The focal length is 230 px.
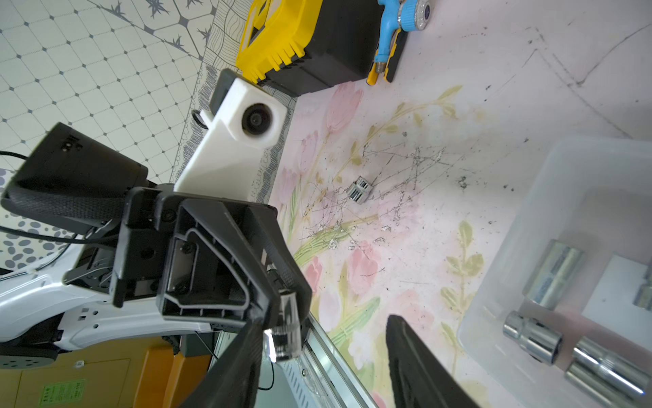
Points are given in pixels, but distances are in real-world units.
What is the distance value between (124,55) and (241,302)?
647 mm

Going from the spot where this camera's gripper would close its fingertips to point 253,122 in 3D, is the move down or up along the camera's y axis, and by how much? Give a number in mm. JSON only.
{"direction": "up", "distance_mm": 98}

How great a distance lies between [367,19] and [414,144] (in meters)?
0.234

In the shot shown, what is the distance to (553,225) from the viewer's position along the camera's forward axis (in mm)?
185

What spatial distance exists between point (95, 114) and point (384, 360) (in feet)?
2.334

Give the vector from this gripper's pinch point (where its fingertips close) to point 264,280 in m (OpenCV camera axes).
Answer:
(-0.030, -0.013, 0.019)

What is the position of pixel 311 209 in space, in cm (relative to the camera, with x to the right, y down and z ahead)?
(-2.4, 2.0, 49.0)

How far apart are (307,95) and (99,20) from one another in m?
0.456

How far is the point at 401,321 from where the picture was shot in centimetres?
8.8

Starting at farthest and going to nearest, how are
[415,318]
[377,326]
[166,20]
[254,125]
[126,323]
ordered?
1. [166,20]
2. [126,323]
3. [377,326]
4. [415,318]
5. [254,125]

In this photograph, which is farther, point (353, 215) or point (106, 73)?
point (106, 73)

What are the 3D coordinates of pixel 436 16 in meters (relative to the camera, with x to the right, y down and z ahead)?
(0.163, -0.244, 0.326)

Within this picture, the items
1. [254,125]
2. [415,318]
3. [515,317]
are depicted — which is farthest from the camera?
[415,318]

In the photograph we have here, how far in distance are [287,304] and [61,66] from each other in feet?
2.240

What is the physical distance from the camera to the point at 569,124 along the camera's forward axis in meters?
0.191

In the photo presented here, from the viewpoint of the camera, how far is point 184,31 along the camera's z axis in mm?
546

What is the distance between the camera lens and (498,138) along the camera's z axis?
0.232 meters

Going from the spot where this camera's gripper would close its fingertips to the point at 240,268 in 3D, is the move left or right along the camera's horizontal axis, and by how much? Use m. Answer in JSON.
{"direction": "left", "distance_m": 0.045}

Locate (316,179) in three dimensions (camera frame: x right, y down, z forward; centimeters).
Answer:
(-1.3, -4.1, 49.9)

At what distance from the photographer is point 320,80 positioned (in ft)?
1.641

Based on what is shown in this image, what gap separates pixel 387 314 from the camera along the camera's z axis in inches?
11.51

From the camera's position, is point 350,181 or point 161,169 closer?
point 350,181

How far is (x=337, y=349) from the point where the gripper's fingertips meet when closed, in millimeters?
302

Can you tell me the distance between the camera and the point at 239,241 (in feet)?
0.408

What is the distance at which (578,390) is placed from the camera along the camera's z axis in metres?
0.160

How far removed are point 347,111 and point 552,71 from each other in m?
0.302
